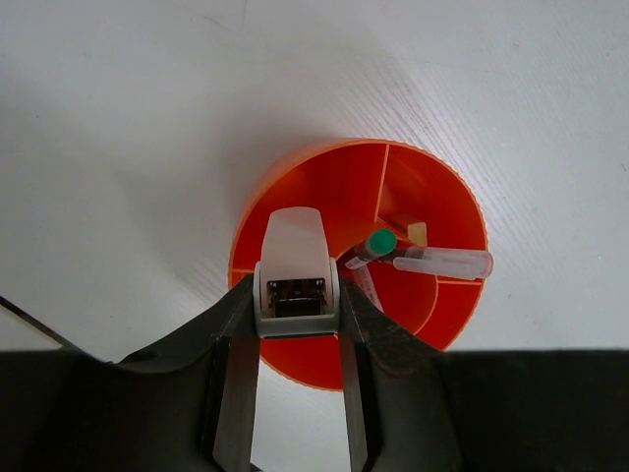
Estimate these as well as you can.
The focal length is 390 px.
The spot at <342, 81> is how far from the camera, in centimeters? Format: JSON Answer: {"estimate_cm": 26.9}
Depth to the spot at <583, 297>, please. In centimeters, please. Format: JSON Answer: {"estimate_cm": 36.0}
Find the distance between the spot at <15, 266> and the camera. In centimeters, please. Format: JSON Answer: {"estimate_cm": 26.6}
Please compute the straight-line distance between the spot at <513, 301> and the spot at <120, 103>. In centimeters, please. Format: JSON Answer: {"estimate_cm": 35.3}
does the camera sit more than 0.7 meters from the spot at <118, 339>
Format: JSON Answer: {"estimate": false}
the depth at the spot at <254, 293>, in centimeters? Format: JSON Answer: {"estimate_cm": 12.4}
